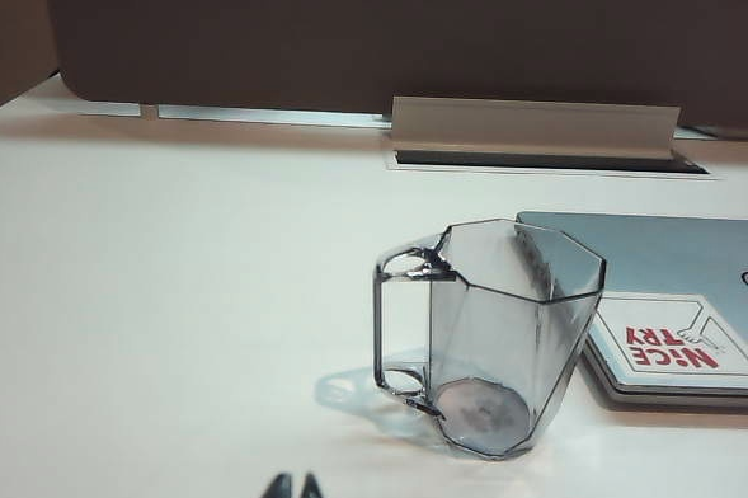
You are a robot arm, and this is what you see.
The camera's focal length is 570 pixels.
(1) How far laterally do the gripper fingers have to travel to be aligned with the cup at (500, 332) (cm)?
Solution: 7.4 cm right
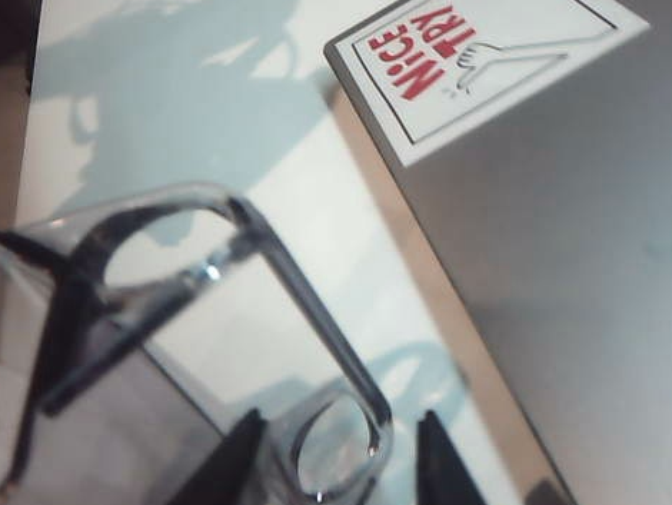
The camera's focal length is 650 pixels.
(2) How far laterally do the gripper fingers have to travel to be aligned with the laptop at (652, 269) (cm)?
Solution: 6.6 cm right
